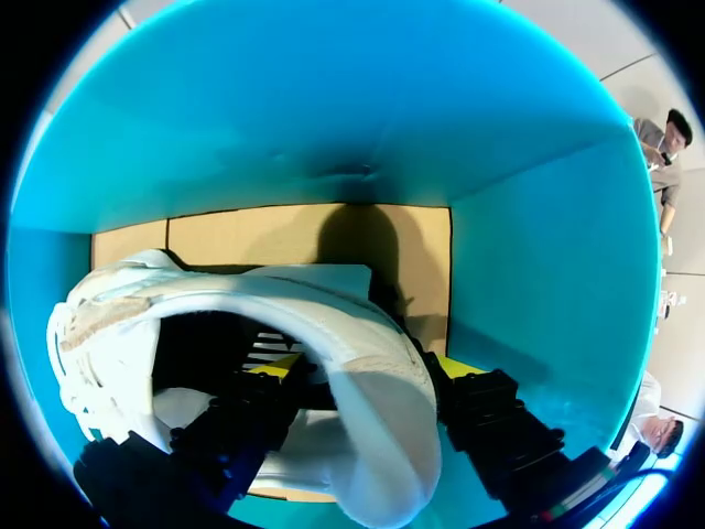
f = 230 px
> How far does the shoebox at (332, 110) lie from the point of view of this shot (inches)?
About 2.0 inches
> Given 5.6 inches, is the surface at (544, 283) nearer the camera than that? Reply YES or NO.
YES
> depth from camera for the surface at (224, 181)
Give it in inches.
About 3.4 inches
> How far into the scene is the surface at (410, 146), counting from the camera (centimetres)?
About 7.1 centimetres
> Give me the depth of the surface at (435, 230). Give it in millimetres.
About 154 millimetres
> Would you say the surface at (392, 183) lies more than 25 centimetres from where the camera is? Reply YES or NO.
NO
